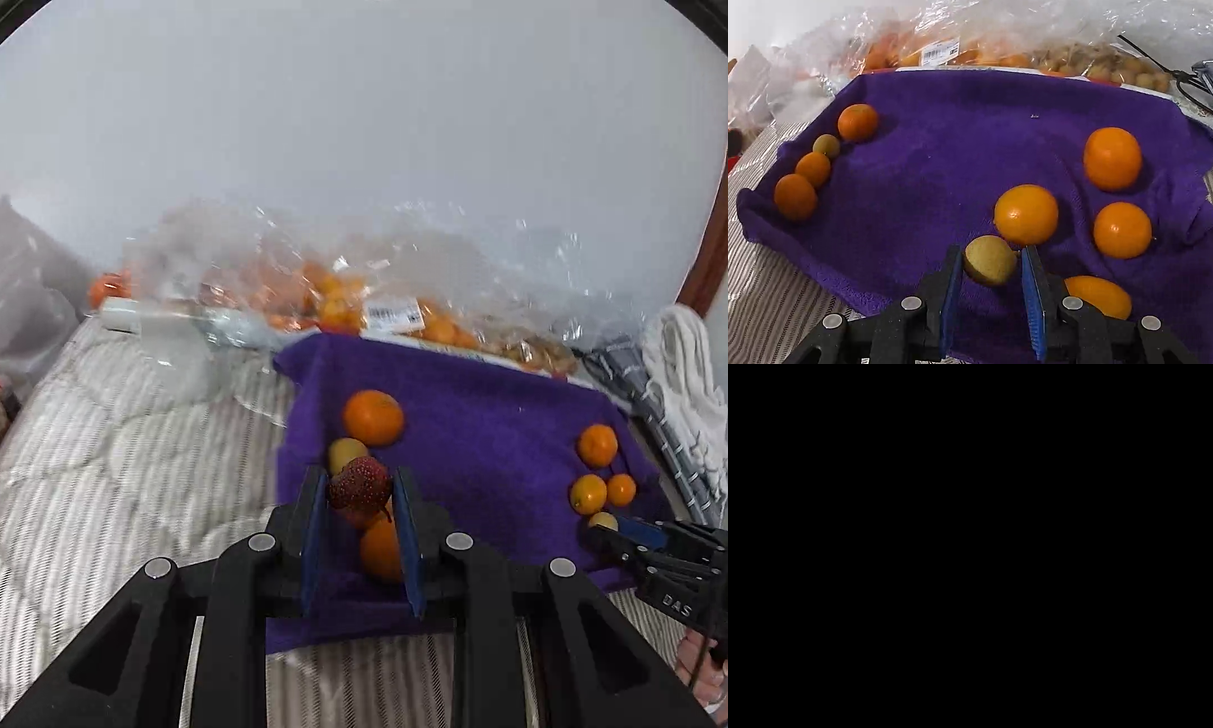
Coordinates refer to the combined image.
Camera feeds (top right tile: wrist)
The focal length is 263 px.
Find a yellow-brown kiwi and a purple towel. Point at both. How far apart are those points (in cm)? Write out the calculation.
Yellow-brown kiwi: at (990, 258), depth ≈ 11.1 cm
Purple towel: at (951, 153), depth ≈ 20.5 cm
Gap in the image plane ≈ 6.6 cm
Depth gap = 20.5 − 11.1 = 9.4 cm
Total distance = √(gap in the image plane² + depth gap²) = √(6.6² + 9.4²) = 11.5 cm
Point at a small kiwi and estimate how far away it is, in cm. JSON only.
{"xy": [825, 145], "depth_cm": 20.6}
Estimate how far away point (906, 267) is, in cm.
14.6
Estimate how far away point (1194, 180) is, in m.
0.124
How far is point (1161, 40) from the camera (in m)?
0.205
